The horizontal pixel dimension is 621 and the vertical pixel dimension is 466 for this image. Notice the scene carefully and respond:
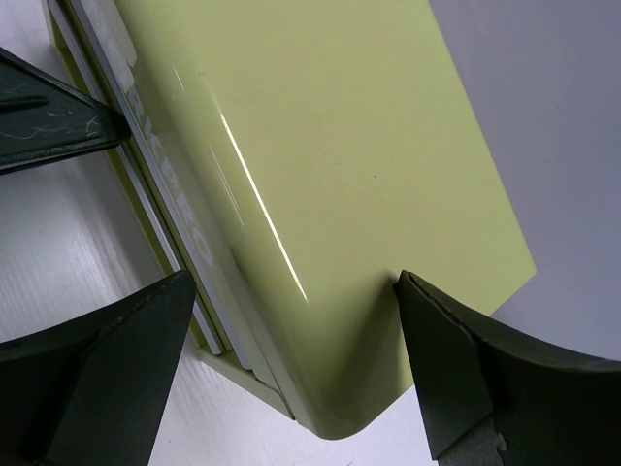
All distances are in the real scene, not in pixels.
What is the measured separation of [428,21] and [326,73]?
0.234 ft

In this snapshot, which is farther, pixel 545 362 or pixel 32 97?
pixel 32 97

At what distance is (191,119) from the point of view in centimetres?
12.9

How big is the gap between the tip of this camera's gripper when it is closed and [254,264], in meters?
0.022

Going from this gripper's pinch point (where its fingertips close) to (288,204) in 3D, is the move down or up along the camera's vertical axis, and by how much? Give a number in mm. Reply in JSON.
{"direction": "up", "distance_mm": 29}

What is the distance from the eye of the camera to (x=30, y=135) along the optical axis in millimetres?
162

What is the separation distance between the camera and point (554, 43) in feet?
0.979

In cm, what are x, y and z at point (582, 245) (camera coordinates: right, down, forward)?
(24.5, 0.6, 33.9)

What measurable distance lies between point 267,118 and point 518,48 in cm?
29.2

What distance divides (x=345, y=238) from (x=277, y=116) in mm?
51

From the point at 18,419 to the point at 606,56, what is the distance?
0.378 meters

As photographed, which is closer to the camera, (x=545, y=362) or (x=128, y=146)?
(x=545, y=362)

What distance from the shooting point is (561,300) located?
1.232 ft

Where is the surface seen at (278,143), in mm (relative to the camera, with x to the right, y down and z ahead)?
(-11, -34, 137)

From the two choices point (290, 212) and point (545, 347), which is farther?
point (290, 212)

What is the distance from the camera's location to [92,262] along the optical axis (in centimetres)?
28.2

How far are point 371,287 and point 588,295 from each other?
12.46 inches

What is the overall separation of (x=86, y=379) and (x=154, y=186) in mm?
170

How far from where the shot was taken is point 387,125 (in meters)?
0.160

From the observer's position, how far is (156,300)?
0.115 m

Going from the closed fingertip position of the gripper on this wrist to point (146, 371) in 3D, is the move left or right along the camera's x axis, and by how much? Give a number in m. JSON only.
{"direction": "left", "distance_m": 0.041}

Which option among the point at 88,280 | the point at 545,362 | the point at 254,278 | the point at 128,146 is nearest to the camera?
the point at 545,362

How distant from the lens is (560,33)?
29.2 cm

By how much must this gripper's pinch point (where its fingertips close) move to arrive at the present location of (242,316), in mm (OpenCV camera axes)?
(-22, 16, 8)

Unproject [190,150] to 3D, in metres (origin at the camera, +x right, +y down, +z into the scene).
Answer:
(-0.042, -0.031, 0.132)

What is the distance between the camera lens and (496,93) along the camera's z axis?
350mm

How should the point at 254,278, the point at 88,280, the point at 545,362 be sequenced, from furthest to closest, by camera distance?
the point at 88,280 → the point at 254,278 → the point at 545,362
